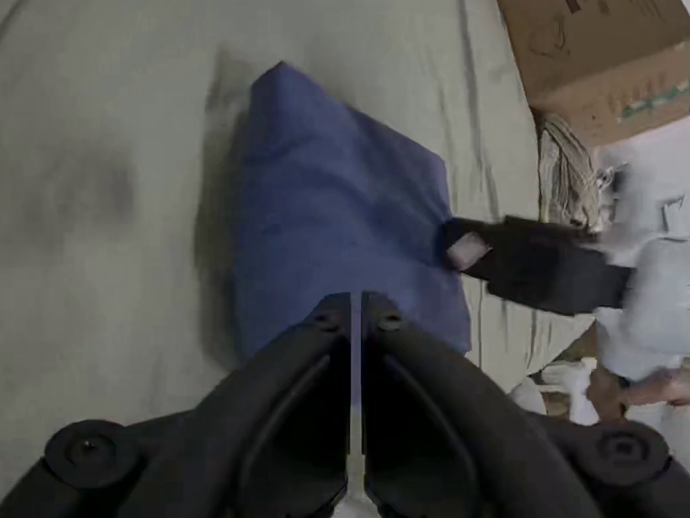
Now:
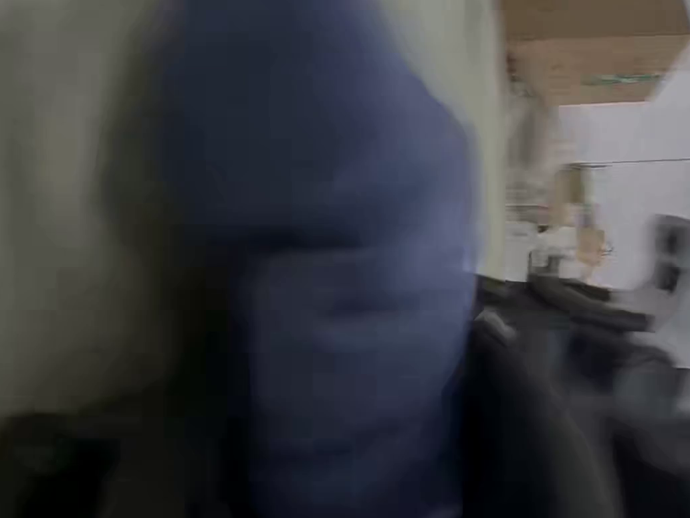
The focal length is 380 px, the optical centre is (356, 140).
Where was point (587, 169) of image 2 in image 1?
[669, 203]
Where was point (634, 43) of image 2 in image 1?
[648, 64]
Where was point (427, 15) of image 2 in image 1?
[414, 85]
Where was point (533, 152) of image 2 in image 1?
[576, 186]
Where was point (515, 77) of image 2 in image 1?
[548, 123]
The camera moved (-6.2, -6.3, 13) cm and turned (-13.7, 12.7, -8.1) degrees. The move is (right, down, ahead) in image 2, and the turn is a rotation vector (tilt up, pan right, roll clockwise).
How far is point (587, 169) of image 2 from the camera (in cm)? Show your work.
Match in image 1: (669, 203)
Lens distortion: too large to triangulate
Depth by eye ≈ 282.4 cm
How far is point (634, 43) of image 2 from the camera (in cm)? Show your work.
Match in image 1: (648, 64)
Lens distortion: too large to triangulate
Depth by eye ≈ 69.9 cm
